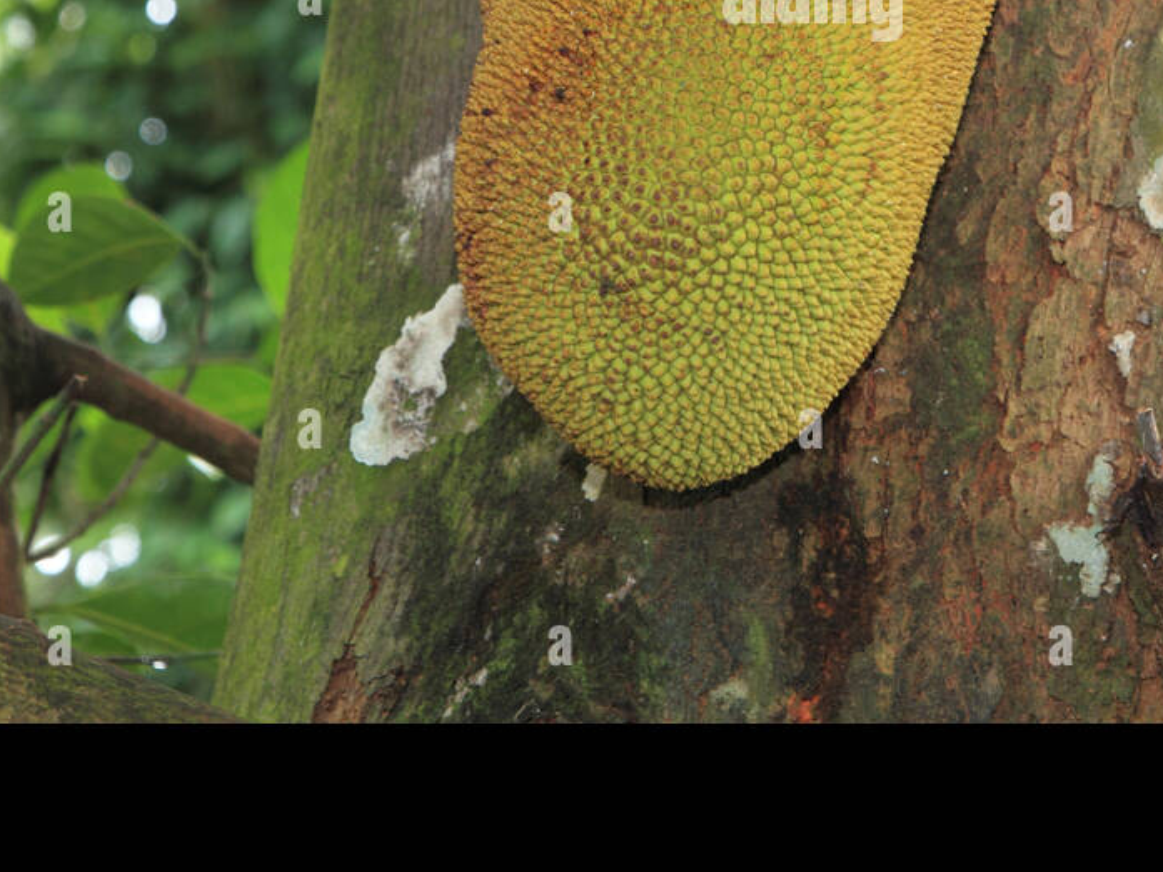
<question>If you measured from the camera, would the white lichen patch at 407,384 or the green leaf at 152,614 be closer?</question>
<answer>white lichen patch</answer>
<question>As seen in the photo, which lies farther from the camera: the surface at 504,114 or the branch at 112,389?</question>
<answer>branch at 112,389</answer>
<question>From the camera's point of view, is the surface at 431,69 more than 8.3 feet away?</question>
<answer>no</answer>
